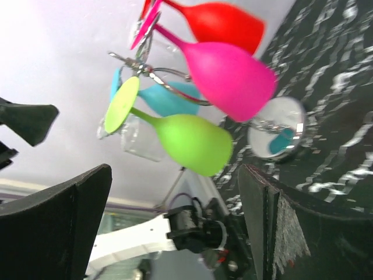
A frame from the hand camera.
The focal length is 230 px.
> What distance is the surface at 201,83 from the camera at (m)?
Estimated at 0.278 m.
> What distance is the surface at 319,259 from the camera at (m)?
Estimated at 0.066 m.
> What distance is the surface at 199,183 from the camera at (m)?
Estimated at 0.703 m.
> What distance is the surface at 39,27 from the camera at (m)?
Estimated at 0.491 m.
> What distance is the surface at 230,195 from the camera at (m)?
Estimated at 0.563 m.
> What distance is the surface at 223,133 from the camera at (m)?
Estimated at 0.326 m.
